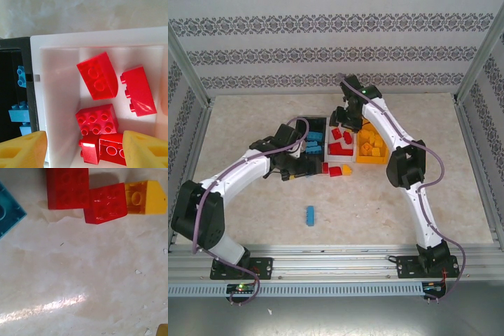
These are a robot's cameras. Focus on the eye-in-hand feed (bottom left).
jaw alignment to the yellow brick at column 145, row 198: right: 73 mm, up: 41 mm
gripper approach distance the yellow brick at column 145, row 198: 126 mm
